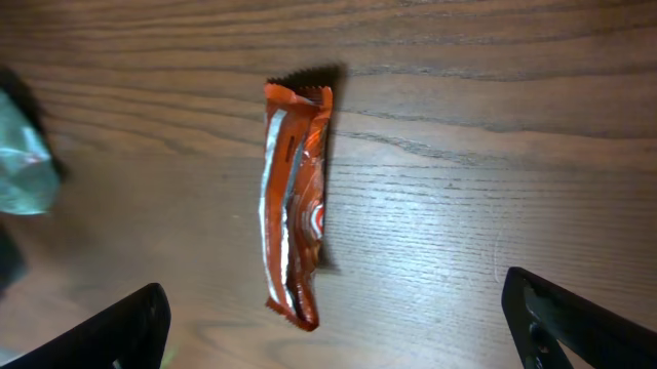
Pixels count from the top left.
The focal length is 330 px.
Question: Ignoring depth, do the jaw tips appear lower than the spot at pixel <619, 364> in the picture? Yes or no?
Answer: No.

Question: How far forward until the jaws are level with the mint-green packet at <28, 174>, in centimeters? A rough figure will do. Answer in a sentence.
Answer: The along-axis distance from the fingertips to the mint-green packet at <28, 174> works out to 20 centimeters.

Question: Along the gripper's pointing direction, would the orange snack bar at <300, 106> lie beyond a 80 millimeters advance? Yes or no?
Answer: Yes

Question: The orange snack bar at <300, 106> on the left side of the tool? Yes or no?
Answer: Yes

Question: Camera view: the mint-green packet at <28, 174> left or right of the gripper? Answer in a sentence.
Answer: Relative to my fingers, the mint-green packet at <28, 174> is on my left.

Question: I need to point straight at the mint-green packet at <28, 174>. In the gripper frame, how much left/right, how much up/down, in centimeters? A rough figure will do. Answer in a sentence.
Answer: The gripper should go 27 centimeters to the left and 5 centimeters down.

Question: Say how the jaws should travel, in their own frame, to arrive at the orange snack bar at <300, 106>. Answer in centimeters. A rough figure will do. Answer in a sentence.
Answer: The gripper should go 1 centimeter to the left, 3 centimeters up and 11 centimeters forward.

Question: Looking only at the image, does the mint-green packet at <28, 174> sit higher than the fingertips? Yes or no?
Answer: Yes.

